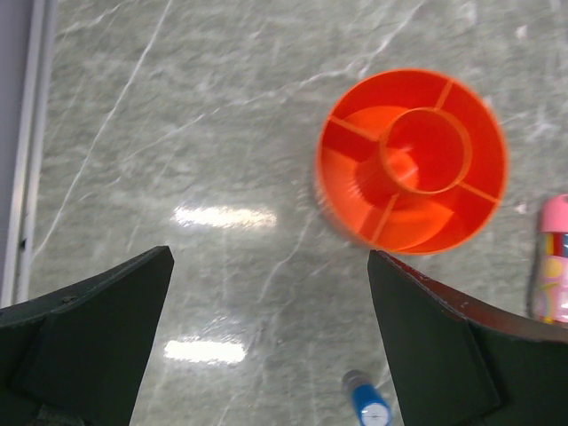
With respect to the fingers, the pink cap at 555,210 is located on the right.
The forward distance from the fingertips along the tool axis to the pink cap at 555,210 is 0.146 meters.
